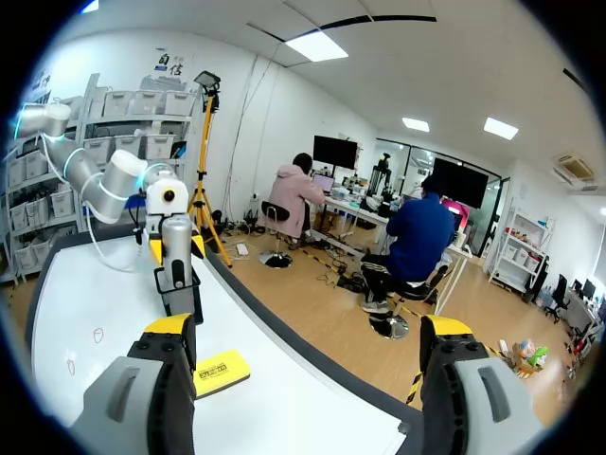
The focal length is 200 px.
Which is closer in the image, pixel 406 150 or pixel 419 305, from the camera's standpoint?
pixel 419 305

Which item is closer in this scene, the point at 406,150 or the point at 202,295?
the point at 202,295

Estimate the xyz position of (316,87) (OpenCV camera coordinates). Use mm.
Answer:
(166, -2733, 3060)

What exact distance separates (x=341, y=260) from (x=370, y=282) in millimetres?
861

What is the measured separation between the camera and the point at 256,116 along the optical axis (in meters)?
2.46

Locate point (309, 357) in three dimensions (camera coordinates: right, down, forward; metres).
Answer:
(0.002, 0.224, 0.307)

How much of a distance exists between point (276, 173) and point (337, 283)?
2064mm

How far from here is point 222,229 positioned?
2397 millimetres

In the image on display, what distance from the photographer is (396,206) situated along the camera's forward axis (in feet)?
5.70

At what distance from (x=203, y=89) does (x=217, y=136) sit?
679 millimetres

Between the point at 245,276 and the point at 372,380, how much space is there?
139.6 cm

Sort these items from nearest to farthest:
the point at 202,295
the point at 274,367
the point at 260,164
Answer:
the point at 274,367 → the point at 202,295 → the point at 260,164

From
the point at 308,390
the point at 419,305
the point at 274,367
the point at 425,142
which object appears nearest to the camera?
the point at 308,390

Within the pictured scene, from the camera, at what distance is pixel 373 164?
18.851ft

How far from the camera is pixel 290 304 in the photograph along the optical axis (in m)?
1.55

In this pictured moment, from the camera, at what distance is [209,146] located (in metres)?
2.15

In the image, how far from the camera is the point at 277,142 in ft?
9.66

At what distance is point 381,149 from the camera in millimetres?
5365

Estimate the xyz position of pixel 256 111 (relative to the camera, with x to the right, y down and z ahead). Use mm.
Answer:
(-746, -1738, 2428)

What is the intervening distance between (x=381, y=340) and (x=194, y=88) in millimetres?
3025

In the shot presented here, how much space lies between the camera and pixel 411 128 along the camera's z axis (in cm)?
412.3

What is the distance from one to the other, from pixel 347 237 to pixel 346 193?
1.40 metres

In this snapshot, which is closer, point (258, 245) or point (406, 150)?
point (258, 245)
